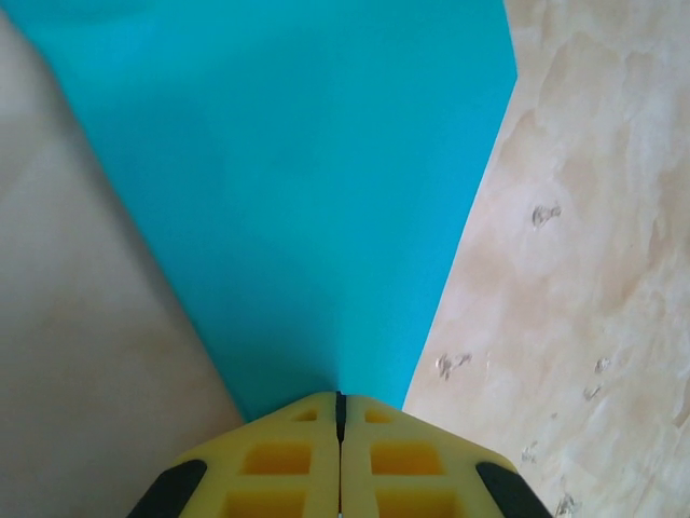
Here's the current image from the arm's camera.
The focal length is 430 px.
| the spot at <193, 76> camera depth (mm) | 72 |
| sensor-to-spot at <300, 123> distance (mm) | 83 |
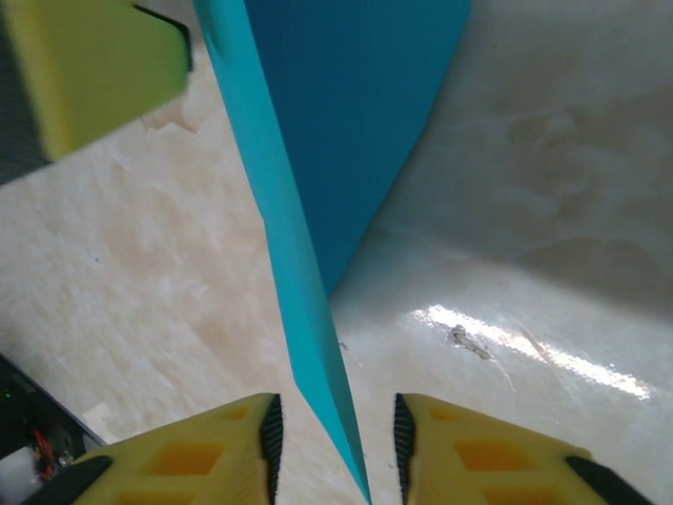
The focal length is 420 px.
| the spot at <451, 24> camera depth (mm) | 110 |
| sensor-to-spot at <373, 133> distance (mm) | 127 |
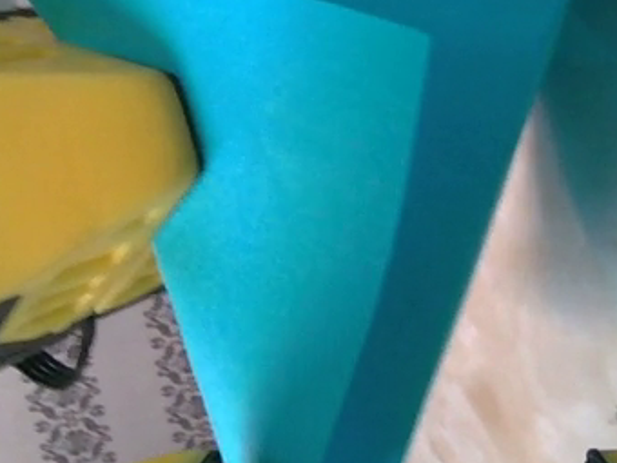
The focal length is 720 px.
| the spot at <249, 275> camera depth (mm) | 94 |
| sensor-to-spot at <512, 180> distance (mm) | 190 |
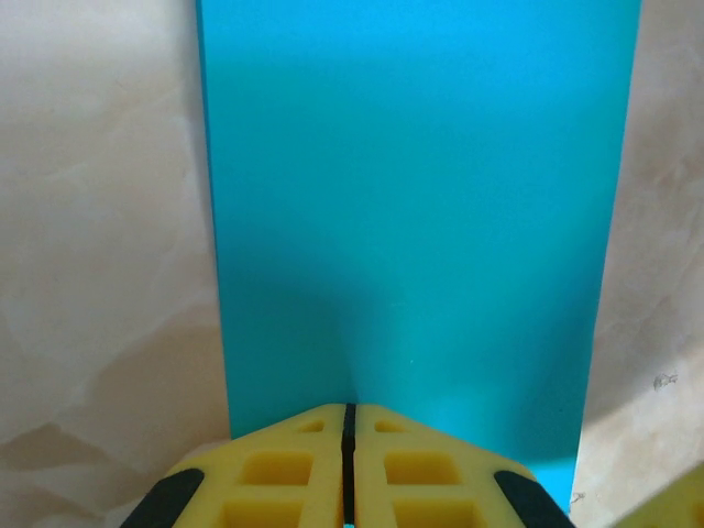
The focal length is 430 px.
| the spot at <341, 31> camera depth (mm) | 80 |
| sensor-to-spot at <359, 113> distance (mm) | 84 |
